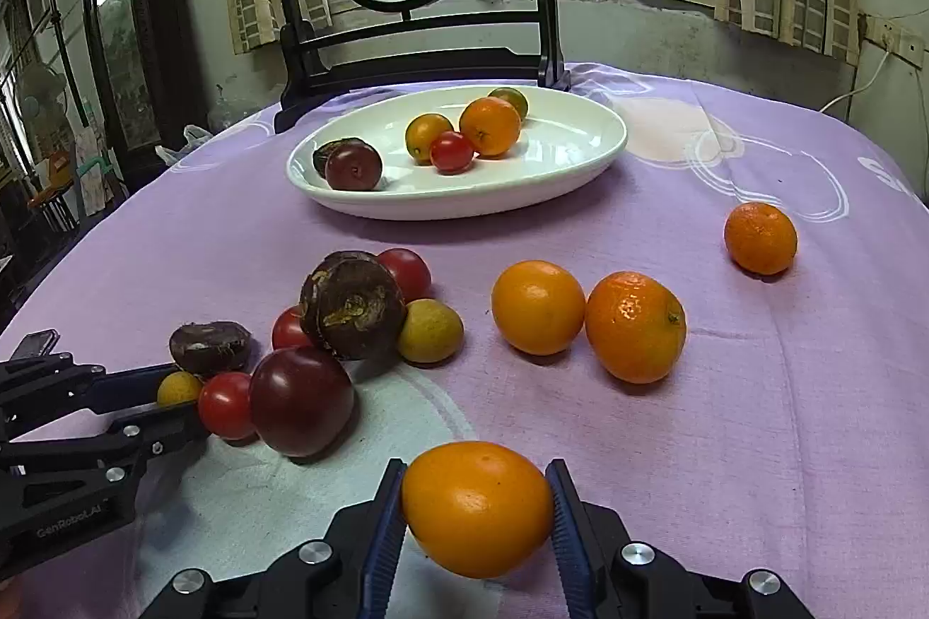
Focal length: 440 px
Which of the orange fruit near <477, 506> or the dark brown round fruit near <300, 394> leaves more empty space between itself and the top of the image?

The orange fruit

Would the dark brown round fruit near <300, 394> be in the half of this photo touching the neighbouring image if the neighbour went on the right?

No

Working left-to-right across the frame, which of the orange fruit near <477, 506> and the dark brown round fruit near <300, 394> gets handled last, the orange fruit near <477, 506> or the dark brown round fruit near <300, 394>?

The orange fruit

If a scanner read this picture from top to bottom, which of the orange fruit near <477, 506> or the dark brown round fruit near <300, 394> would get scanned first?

The dark brown round fruit

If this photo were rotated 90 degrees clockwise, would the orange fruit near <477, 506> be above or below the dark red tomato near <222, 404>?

Below

